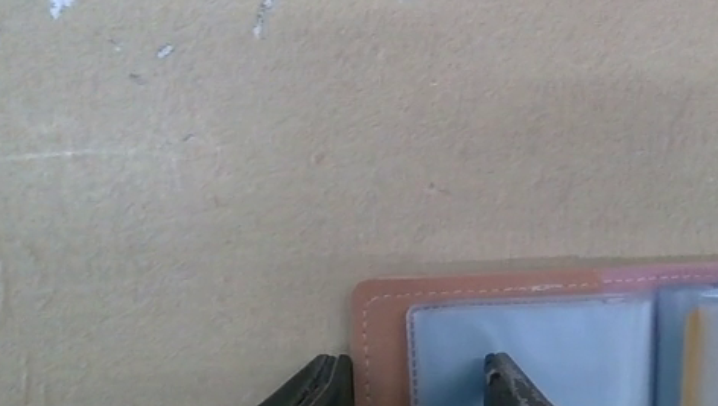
[request] How far does the camera sit from the spot at pixel (606, 376)? (Unit: cm) Digits only.
[reply] 15.1
[request] Compute the depth of the spot at pixel (688, 152) in camera coordinates. (Unit: cm) Digits only.
[reply] 15.1
[request] What is the distance between the camera and the spot at pixel (657, 277)? (Unit: cm) Digits only.
[reply] 15.2
[request] Compute the depth of the spot at pixel (38, 365) in camera coordinates. (Unit: cm) Digits only.
[reply] 15.0
[request] Estimate the camera's range to the spot at pixel (638, 283). (Unit: cm) Digits only.
[reply] 15.2
[request] What is the distance between the camera and the spot at pixel (583, 184)? (Unit: cm) Digits only.
[reply] 15.1
[request] Where along the depth axis is the spot at pixel (697, 359), counting from the camera? (Unit: cm) Digits only.
[reply] 15.2
